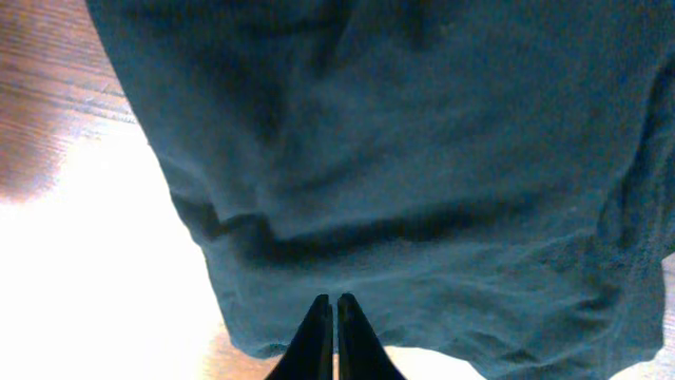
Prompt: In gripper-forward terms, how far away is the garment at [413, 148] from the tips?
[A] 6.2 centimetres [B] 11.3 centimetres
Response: [A]

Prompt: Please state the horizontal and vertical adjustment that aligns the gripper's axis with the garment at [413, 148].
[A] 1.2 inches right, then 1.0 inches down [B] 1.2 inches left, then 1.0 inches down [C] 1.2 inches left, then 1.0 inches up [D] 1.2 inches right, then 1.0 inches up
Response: [D]

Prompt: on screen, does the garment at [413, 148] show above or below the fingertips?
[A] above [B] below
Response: [A]

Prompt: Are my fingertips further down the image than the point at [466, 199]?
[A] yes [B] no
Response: [A]

